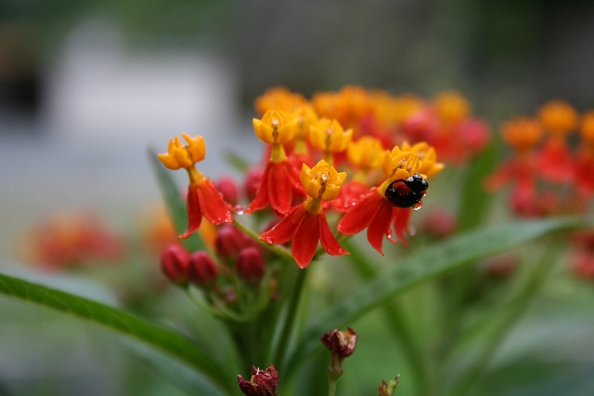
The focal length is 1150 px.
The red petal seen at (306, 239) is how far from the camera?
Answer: It's about 164 mm away.
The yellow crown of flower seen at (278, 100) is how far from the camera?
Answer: It's about 200 mm away.
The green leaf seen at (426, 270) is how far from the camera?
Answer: It's about 187 mm away.
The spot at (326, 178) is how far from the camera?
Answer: It's about 163 mm away.
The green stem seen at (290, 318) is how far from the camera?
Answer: It's about 178 mm away.
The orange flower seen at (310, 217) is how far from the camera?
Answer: It's about 165 mm away.
